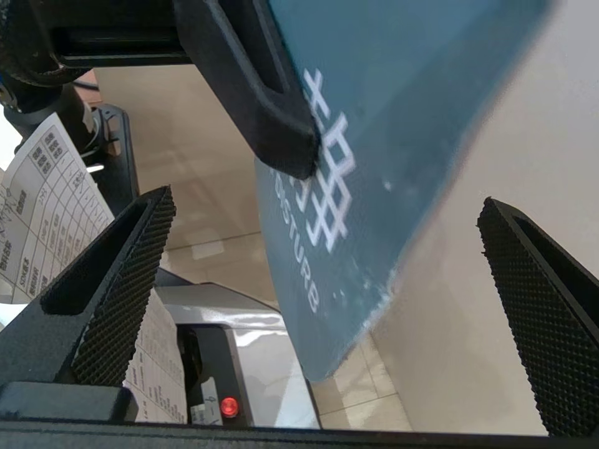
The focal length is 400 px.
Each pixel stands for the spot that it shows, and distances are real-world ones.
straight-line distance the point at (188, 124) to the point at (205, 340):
36 cm
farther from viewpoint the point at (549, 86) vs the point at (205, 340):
The point at (205, 340)
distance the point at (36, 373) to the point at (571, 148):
33 cm
